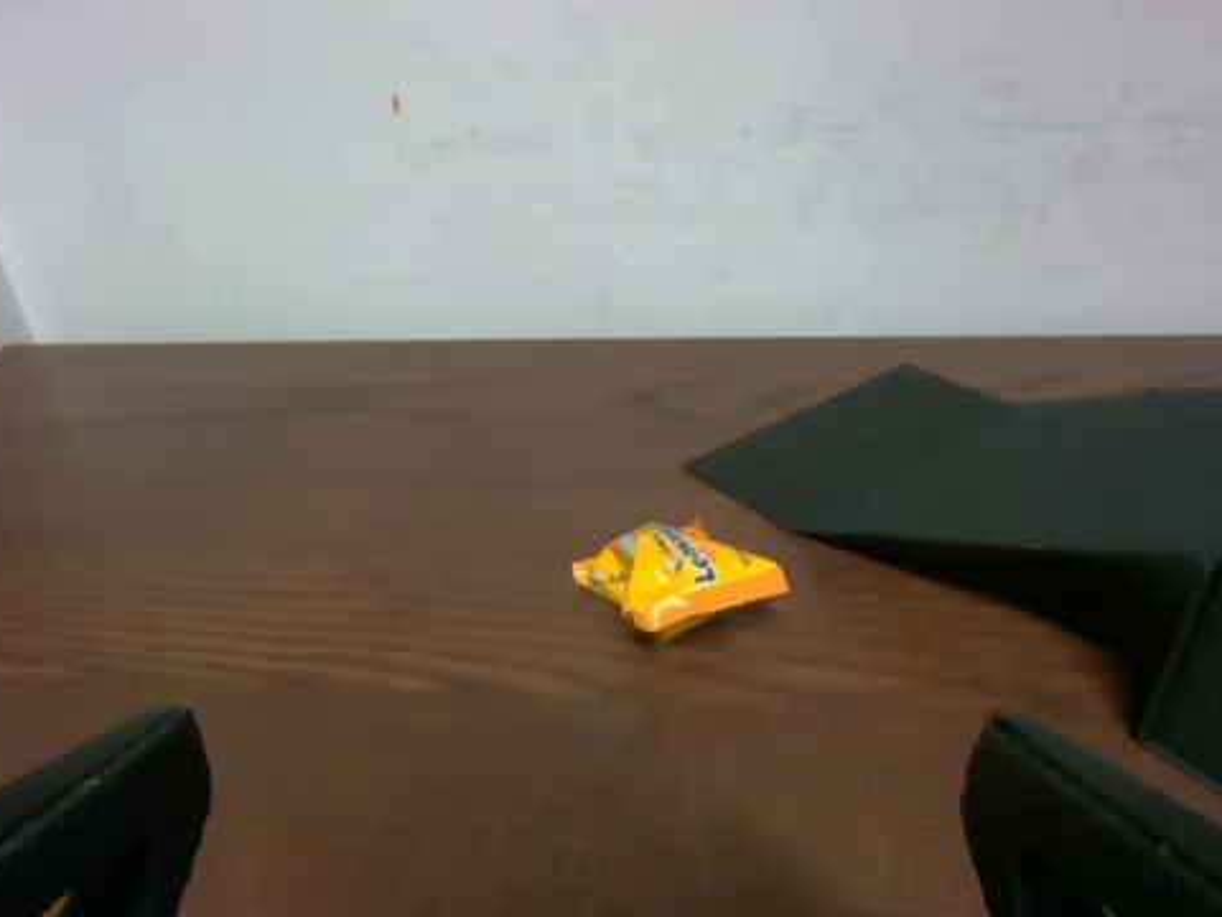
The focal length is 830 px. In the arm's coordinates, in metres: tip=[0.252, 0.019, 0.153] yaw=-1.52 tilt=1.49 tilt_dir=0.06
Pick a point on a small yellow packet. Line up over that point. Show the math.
Small yellow packet: pixel (665, 574)
Spot straight below the gripper: below the picture
Gap right in the picture ≈ 0.028 m
Gap up in the picture ≈ 0.191 m
Picture right, in the arm's axes = (cos(yaw), sin(yaw)) = (cos(-1.52), sin(-1.52)) = (0.051, -0.999)
Picture up, in the arm's axes = (-sin(yaw), cos(yaw)) = (0.999, 0.051)
Move = gap right × picture right + gap up × picture up = 0.028 × (0.051, -0.999) + 0.191 × (0.999, 0.051) = (0.192, -0.018) m
Goal = tip + move = (0.252, 0.019) + (0.192, -0.018) = (0.444, 0.001) m
Distance to move = √(0.192² + (-0.018)²) = 0.193 m
Lined up before the move (within 0.02 m)? 0.193 ≥ 0.02, so no
